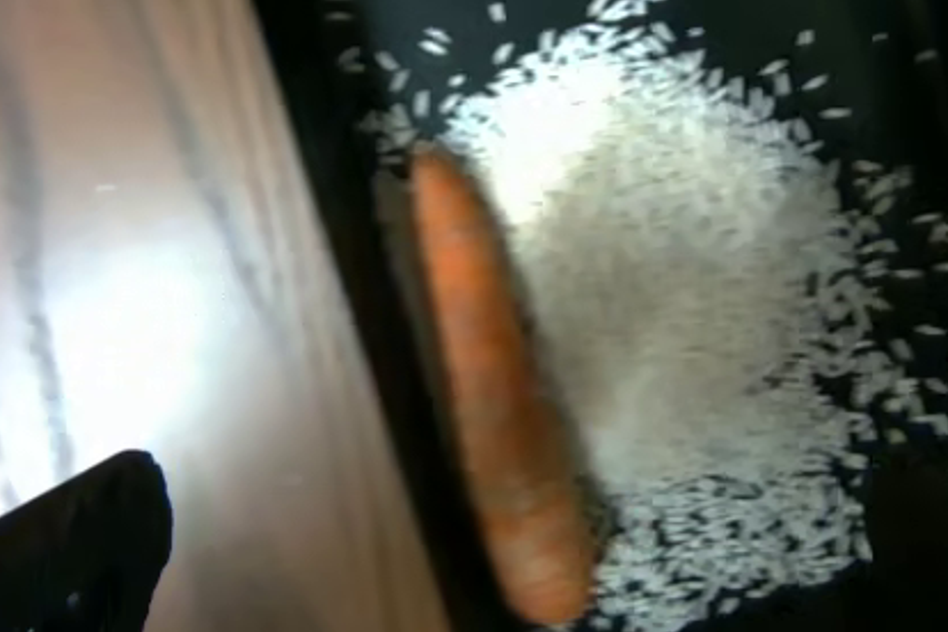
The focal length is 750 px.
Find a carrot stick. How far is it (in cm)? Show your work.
Location: (502, 431)
Edge pixels: (446, 401), (542, 370)
Size in pixels = √((542 - 446)² + (401 - 370)²) = 101 px
Physical size ≈ 2.7 cm
Depth = focal length × physical size / size in pixels = 750 × 2.7 / 101 = 20.0 cm
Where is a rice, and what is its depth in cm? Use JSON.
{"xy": [690, 317], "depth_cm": 21.2}
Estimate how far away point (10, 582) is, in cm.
7.0
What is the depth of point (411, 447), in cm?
19.7
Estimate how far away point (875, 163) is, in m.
0.21
